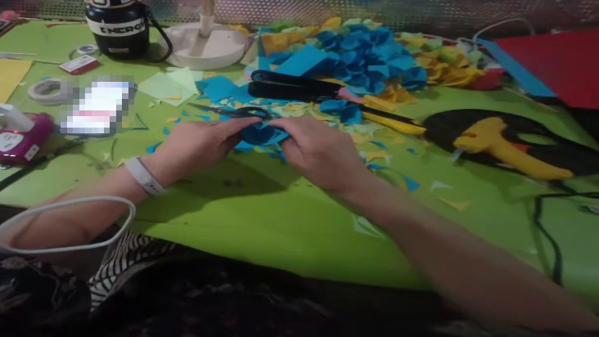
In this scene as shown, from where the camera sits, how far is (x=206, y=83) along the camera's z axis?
426 millimetres

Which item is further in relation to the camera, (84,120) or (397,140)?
(397,140)

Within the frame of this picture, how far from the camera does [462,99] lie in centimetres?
57.9

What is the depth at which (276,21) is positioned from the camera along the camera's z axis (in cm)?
55.7

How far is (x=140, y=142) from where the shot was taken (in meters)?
0.32

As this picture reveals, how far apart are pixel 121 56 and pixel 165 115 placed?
219 millimetres

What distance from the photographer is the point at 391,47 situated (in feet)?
1.71

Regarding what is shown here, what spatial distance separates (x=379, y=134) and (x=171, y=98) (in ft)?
1.12

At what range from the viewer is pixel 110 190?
0.23m

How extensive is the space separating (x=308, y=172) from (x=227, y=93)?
246 millimetres

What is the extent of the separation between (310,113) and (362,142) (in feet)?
0.31

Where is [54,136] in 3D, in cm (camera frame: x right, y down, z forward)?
(-34.0, -4.8, 27.2)

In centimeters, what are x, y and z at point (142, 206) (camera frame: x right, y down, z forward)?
(-17.9, 6.9, 28.5)

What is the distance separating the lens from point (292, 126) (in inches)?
11.14

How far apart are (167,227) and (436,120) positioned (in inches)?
18.50

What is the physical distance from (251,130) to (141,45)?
354 millimetres

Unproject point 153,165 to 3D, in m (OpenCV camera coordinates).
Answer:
(-0.148, 0.003, 0.248)

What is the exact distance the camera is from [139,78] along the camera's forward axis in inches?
14.99

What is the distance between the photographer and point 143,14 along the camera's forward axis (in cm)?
33.6

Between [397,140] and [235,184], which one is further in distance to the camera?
[397,140]
